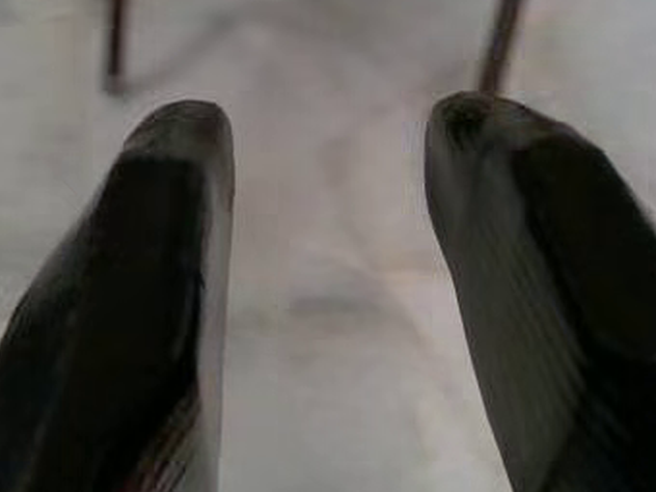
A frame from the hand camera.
So how far away from us is the spot at pixel (x=413, y=437) in this picture?
A) 0.709 metres B) 0.418 metres
A
dist the spot at pixel (x=218, y=114) to the spot at pixel (x=0, y=238)?
A) 0.846 metres B) 1.322 metres
A
The spot at pixel (x=0, y=238) further away than the spot at pixel (x=218, y=114)?
A) No B) Yes
B
Check which of the spot at pixel (x=47, y=78) and the spot at pixel (x=545, y=253) is farther from the camera.
A) the spot at pixel (x=545, y=253) B) the spot at pixel (x=47, y=78)
B
How far back from the lens is the spot at pixel (x=483, y=49)?
A) 1.924 metres B) 0.788 metres C) 0.504 metres D) 1.231 metres
B
